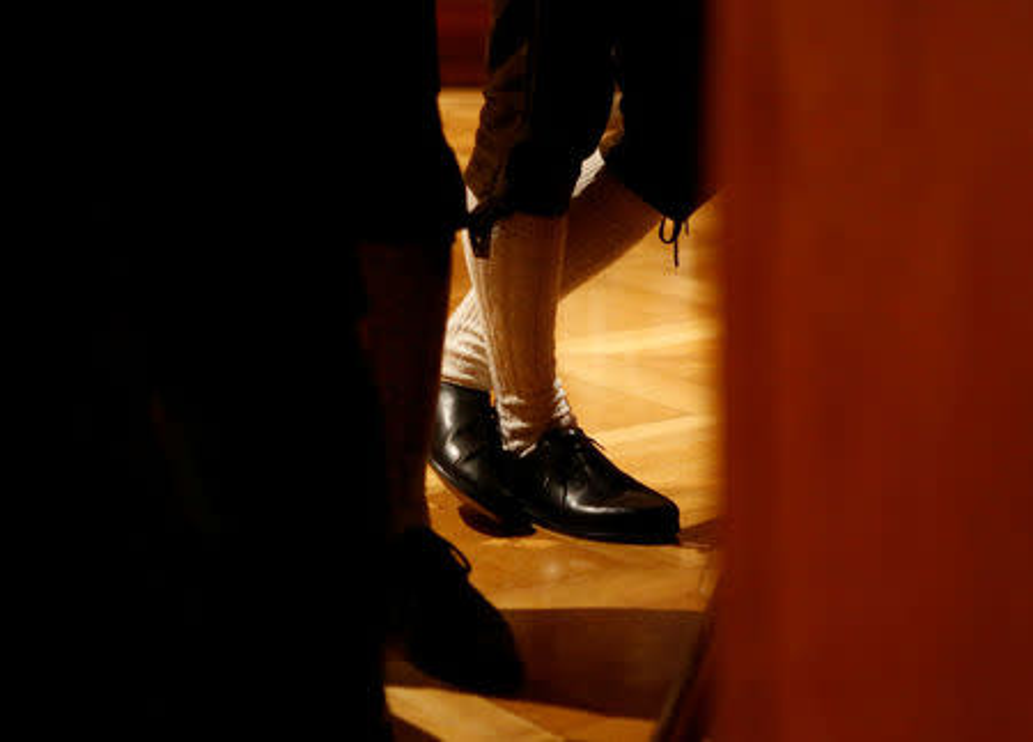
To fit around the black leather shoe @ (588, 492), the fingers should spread 0.10 m.
